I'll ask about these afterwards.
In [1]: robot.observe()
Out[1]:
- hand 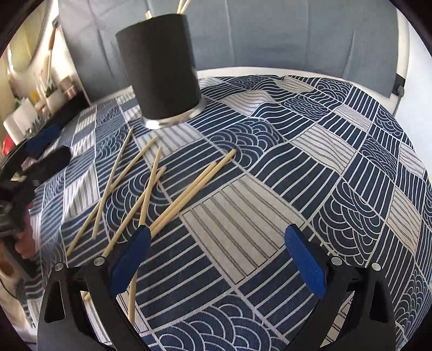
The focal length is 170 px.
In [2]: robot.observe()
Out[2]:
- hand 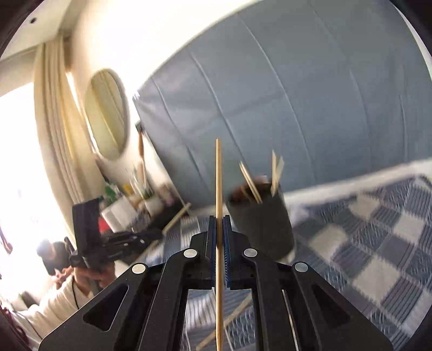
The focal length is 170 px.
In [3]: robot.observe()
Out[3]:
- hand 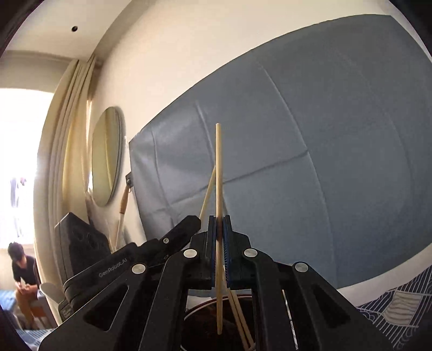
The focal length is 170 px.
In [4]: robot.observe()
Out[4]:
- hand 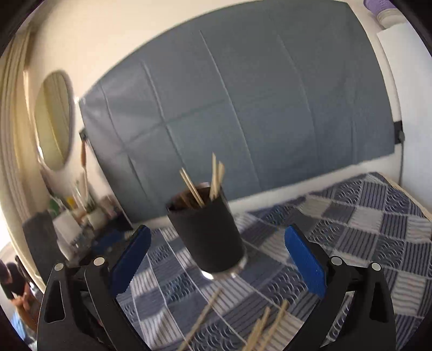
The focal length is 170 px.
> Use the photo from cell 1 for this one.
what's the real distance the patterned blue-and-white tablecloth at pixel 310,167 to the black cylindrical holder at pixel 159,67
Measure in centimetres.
21.5
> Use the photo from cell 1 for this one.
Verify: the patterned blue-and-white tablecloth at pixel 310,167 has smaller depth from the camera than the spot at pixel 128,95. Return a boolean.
True
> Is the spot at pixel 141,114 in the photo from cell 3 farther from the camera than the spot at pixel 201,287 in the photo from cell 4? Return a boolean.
True
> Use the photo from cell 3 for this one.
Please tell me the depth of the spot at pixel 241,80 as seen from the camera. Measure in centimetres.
34.7
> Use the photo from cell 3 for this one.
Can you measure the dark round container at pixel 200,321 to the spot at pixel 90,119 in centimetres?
156.4
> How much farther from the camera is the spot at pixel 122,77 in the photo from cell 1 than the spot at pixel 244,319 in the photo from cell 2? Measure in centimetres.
20.6
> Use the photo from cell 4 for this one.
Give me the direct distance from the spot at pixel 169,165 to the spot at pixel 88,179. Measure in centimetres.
47.9
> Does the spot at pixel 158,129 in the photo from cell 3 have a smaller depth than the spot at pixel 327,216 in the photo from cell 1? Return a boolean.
False
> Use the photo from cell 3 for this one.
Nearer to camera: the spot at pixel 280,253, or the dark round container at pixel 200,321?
dark round container at pixel 200,321
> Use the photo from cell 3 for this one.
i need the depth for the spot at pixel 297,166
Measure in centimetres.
28.4
